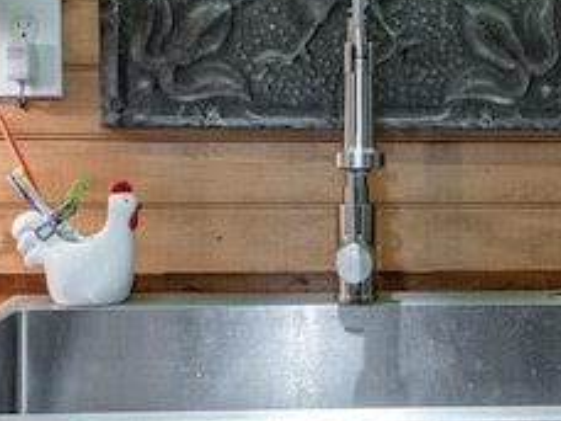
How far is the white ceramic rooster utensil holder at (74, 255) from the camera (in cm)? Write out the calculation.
Opposite edges: (10, 234), (135, 234)
True size ≈ 15.4 cm
Size in pixels = 135 - 10 = 125 px
Focal length ≈ 960 px
Distance from the camera = focal length × true size / size in pixels = 960 × 15.4 / 125 = 118.3 cm
